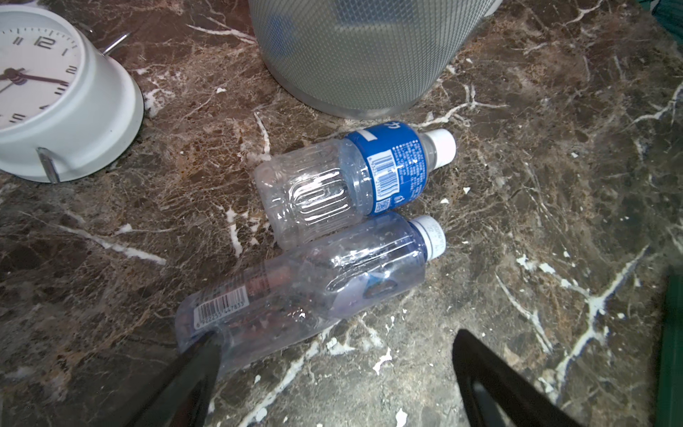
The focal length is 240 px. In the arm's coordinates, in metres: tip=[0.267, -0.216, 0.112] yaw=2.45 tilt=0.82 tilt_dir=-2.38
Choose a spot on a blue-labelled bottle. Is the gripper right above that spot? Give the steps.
Blue-labelled bottle: pixel (328, 184)
Where the gripper would land: (320, 327)
Gap right in the picture ~ 0.002 m
Gap up in the picture ~ 0.082 m
Picture right, in the arm's axes = (cos(yaw), sin(yaw)) = (cos(2.45), sin(2.45)) = (-0.770, 0.638)
Picture up, in the arm's axes = (-sin(yaw), cos(yaw)) = (-0.638, -0.770)
Move = gap right * picture right + gap up * picture up = 0.002 * (-0.770, 0.638) + 0.082 * (-0.638, -0.770) = (-0.054, -0.062) m
New position = tip + move = (0.267, -0.216) + (-0.054, -0.062) = (0.213, -0.278) m
Distance to move = sqrt((-0.054)**2 + (-0.062)**2) = 0.082 m
Lined up (within 0.02 m)? 0.082 >= 0.02, so no
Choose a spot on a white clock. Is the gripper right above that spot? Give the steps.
White clock: pixel (69, 94)
Where the gripper would land: (320, 327)
Gap right in the picture ~ -0.171 m
Gap up in the picture ~ 0.135 m
Picture right, in the arm's axes = (cos(yaw), sin(yaw)) = (cos(2.45), sin(2.45)) = (-0.770, 0.638)
Picture up, in the arm's axes = (-sin(yaw), cos(yaw)) = (-0.638, -0.770)
Move = gap right * picture right + gap up * picture up = -0.171 * (-0.770, 0.638) + 0.135 * (-0.638, -0.770) = (0.046, -0.213) m
New position = tip + move = (0.267, -0.216) + (0.046, -0.213) = (0.313, -0.429) m
Distance to move = sqrt(0.046**2 + (-0.213)**2) = 0.218 m
Lined up (within 0.02 m)? 0.218 >= 0.02, so no
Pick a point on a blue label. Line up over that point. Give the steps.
Blue label: pixel (387, 143)
Where the gripper would land: (320, 327)
Gap right in the picture ~ 0.043 m
Gap up in the picture ~ 0.111 m
Picture right, in the arm's axes = (cos(yaw), sin(yaw)) = (cos(2.45), sin(2.45)) = (-0.770, 0.638)
Picture up, in the arm's axes = (-sin(yaw), cos(yaw)) = (-0.638, -0.770)
Move = gap right * picture right + gap up * picture up = 0.043 * (-0.770, 0.638) + 0.111 * (-0.638, -0.770) = (-0.104, -0.058) m
New position = tip + move = (0.267, -0.216) + (-0.104, -0.058) = (0.163, -0.274) m
Distance to move = sqrt((-0.104)**2 + (-0.058)**2) = 0.119 m
Lined up before the move (within 0.02 m)? 0.119 >= 0.02, so no
